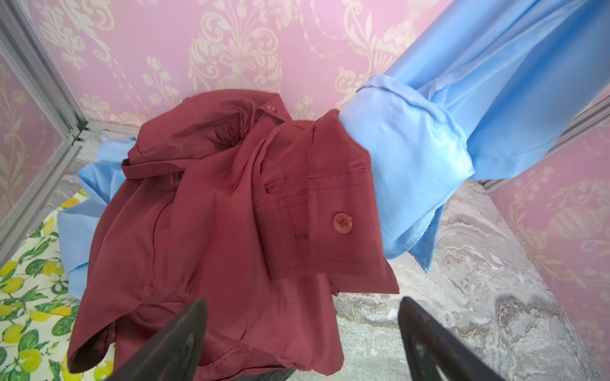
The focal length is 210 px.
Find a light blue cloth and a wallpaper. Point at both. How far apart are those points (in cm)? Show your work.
Light blue cloth: at (100, 176), depth: about 34.9 cm
Wallpaper: at (553, 203), depth: about 62.6 cm
Difference across the image: about 106.7 cm
Depth difference = 62.6 - 34.9 = 27.7 cm
Straight-line distance = sqrt(difference across the image^2 + depth difference^2) = sqrt(106.7^2 + 27.7^2) = 110.2 cm
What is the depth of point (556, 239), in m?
0.612
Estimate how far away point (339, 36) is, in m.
0.380
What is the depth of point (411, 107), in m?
0.126
